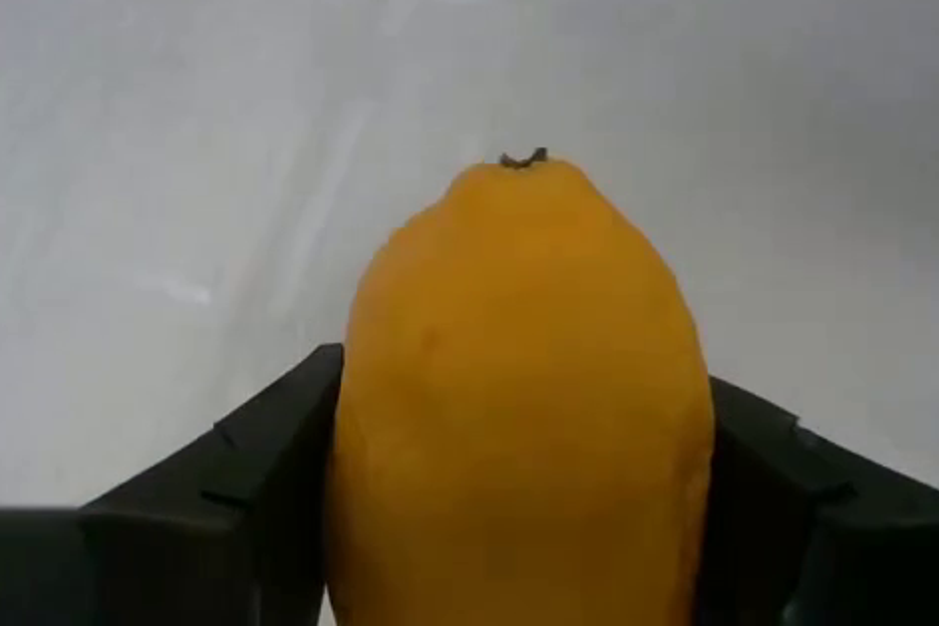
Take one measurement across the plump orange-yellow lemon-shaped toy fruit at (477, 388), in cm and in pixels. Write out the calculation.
Physical size ≈ 4.5 cm
Endpoints: (341, 388), (710, 388)
Apparent size = 710 - 341 = 369 px
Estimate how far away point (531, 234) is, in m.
0.077
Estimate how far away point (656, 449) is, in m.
0.070
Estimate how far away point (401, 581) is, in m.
0.071
